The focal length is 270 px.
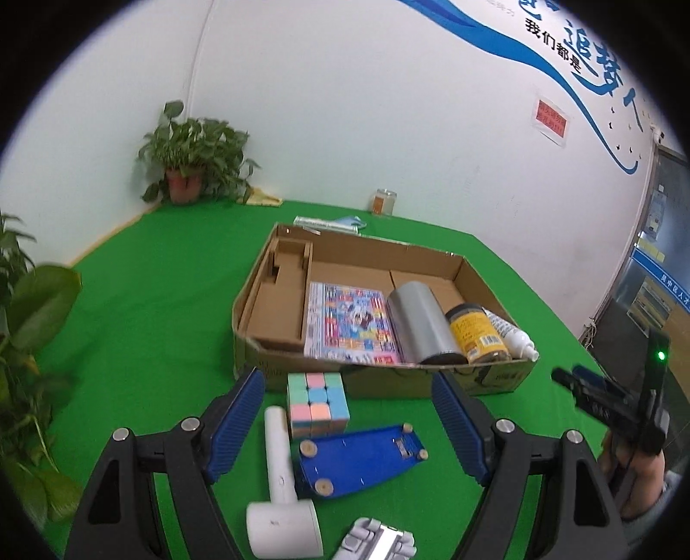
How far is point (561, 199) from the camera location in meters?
1.04

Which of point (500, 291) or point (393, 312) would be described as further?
point (500, 291)

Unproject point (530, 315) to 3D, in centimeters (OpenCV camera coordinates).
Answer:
(52.0, 5.8, 62.0)

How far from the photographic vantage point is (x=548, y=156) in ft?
2.98

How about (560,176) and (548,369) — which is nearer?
(548,369)

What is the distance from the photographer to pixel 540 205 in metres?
1.07

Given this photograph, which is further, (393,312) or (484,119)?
(484,119)

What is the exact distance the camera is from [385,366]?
0.895 feet

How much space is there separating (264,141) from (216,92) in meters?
0.33

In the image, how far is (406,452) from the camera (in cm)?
22.6

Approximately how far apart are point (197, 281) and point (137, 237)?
1.171 feet

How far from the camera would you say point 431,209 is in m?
1.09

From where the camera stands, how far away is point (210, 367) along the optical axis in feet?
1.04

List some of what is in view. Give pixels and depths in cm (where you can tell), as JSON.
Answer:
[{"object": "colourful book", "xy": [349, 319], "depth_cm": 39.0}, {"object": "pastel cube", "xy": [317, 399], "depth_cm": 24.3}, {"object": "silver cylinder", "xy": [421, 321], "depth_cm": 35.1}, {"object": "white bottle", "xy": [511, 334], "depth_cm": 37.3}, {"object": "glass jar", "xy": [384, 201]}, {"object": "white hair dryer", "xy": [280, 487], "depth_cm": 17.9}]

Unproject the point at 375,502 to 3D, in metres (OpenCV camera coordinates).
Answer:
(0.030, 0.217, 0.214)

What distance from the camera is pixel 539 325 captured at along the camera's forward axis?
581mm

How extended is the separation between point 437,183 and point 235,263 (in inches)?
35.17

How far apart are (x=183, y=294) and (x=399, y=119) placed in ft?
3.18
